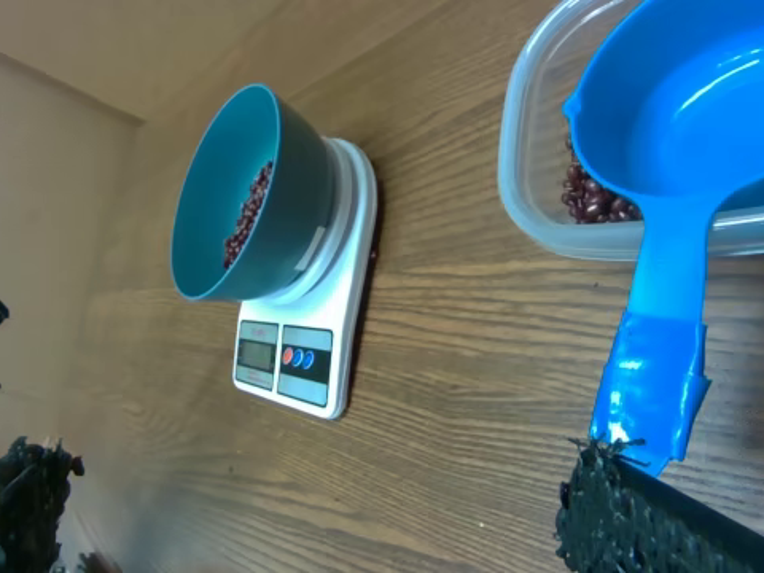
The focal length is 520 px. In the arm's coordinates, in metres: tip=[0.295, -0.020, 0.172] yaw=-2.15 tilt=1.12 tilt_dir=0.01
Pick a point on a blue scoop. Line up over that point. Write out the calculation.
Blue scoop: pixel (699, 109)
Where the gripper would land: (670, 496)
Gap right in the picture ≈ 0.054 m
Gap up in the picture ≈ 0.136 m
Picture right, in the arm's axes = (cos(yaw), sin(yaw)) = (cos(-2.15), sin(-2.15)) = (-0.547, -0.837)
Picture up, in the arm's axes = (-sin(yaw), cos(yaw)) = (0.837, -0.547)
Move = gap right × picture right + gap up × picture up = 0.054 × (-0.547, -0.837) + 0.136 × (0.837, -0.547) = (0.084, -0.120) m
Goal = tip + move = (0.295, -0.020) + (0.084, -0.120) = (0.379, -0.140) m
Length of the move = √(0.084² + (-0.120)²) = 0.146 m
Already lined up (within 0.02 m)? 0.146 ≥ 0.02, so no
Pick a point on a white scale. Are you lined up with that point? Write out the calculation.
White scale: pixel (300, 323)
Where the gripper would land: (670, 496)
Gap right in the picture ≈ -0.223 m
Gap up in the picture ≈ 0.128 m
Picture right, in the arm's axes = (cos(yaw), sin(yaw)) = (cos(-2.15), sin(-2.15)) = (-0.547, -0.837)
Picture up, in the arm's axes = (-sin(yaw), cos(yaw)) = (0.837, -0.547)
Move = gap right × picture right + gap up × picture up = -0.223 × (-0.547, -0.837) + 0.128 × (0.837, -0.547) = (0.229, 0.117) m
Goal = tip + move = (0.295, -0.020) + (0.229, 0.117) = (0.524, 0.097) m
Length of the move = √(0.229² + 0.117²) = 0.257 m
Lined up (within 0.02 m)? 0.257 ≥ 0.02, so no
